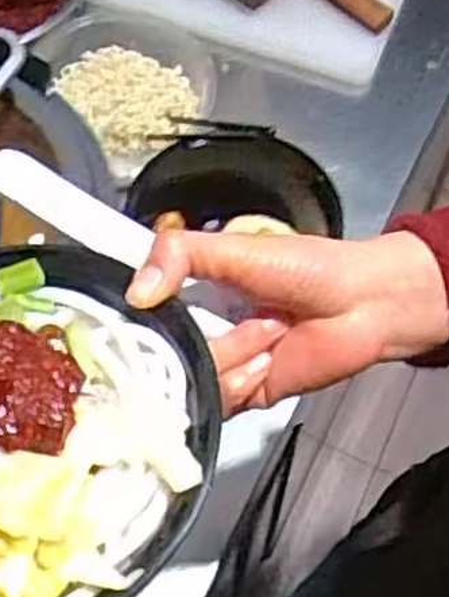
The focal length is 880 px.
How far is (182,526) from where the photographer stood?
1.085ft

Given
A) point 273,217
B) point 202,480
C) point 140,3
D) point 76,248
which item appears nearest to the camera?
point 202,480

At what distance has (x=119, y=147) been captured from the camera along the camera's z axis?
77.7cm

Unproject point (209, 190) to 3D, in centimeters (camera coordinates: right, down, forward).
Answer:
(-1.3, -9.6, 78.1)

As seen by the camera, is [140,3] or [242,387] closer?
[242,387]

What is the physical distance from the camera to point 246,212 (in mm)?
768

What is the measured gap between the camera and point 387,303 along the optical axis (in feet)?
1.333

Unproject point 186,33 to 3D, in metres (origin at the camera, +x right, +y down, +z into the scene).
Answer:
(-0.038, -0.268, 0.877)

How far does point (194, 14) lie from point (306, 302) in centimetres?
56.7

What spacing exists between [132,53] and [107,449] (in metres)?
0.569

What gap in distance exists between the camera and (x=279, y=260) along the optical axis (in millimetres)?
390

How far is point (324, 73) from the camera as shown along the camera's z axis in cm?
90.0

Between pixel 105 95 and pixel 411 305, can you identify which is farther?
pixel 105 95

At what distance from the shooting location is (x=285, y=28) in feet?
2.944

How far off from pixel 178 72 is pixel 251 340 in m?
0.496

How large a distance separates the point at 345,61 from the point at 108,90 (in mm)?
258

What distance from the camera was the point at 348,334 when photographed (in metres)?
0.404

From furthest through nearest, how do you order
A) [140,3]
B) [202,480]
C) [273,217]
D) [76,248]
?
1. [140,3]
2. [273,217]
3. [76,248]
4. [202,480]

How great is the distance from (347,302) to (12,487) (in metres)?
0.168

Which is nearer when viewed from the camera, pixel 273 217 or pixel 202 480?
pixel 202 480

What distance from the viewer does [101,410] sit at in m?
0.338

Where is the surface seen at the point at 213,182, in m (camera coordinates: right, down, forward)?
(-0.009, -0.103, 0.777)
